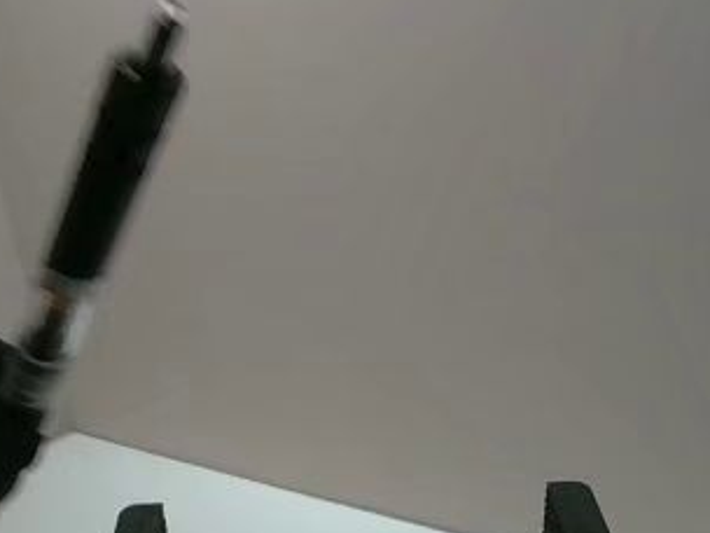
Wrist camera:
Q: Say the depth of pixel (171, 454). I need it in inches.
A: 32.6 in
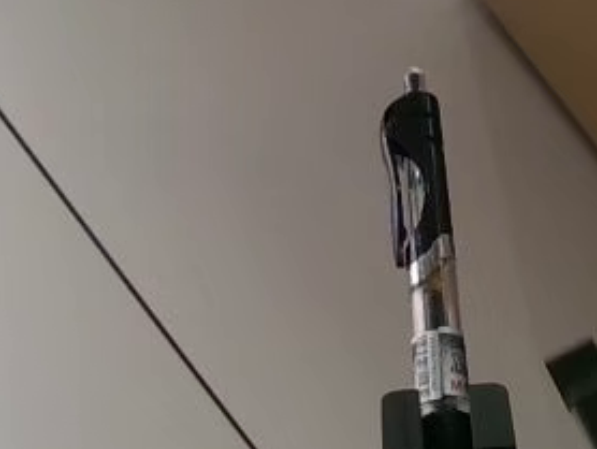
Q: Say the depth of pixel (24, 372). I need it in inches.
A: 21.8 in
